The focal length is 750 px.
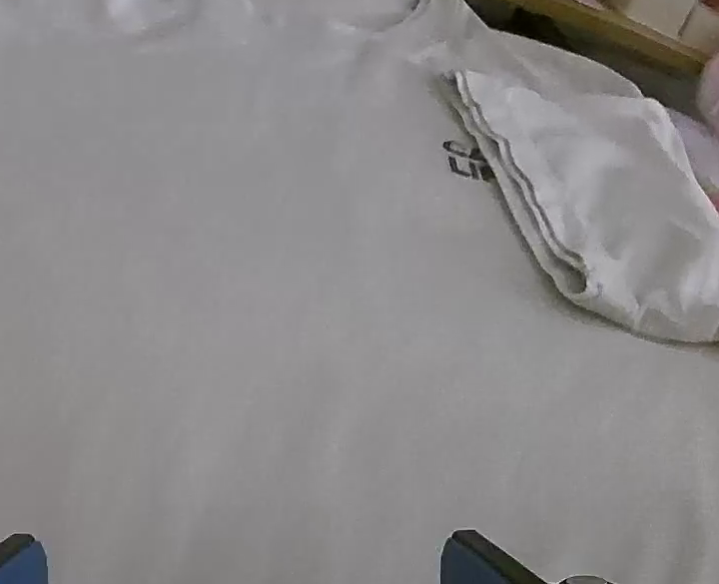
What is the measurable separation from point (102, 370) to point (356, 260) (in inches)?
4.19

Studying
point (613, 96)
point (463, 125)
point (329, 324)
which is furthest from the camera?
point (613, 96)

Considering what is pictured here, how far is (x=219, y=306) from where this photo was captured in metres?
0.240

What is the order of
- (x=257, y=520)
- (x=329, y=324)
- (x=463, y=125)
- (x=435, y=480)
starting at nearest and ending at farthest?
(x=257, y=520) < (x=435, y=480) < (x=329, y=324) < (x=463, y=125)

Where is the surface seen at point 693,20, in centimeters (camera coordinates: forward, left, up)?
(52.2, -26.8, 21.5)

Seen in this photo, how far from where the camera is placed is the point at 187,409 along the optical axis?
209 mm

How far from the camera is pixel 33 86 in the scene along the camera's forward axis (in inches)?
11.47

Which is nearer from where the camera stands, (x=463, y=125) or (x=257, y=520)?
(x=257, y=520)

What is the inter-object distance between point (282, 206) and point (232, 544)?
0.461ft

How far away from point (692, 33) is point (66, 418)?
1.764ft

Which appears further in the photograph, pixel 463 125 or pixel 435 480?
pixel 463 125

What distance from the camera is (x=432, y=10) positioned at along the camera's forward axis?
17.79 inches

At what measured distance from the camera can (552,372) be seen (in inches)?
10.67

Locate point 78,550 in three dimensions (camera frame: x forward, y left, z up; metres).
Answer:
(0.169, 0.069, -0.064)

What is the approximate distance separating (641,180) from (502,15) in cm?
19.1

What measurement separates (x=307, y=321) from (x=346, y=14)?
24.6 centimetres

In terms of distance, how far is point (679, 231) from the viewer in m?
0.360

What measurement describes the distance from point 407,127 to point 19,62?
0.184 meters

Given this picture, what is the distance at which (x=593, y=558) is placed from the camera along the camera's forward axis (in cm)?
21.9

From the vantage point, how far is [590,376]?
277 millimetres

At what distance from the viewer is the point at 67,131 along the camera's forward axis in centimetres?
27.8

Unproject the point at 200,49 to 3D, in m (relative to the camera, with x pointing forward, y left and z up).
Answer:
(0.350, 0.075, 0.121)

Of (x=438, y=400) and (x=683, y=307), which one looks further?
(x=683, y=307)
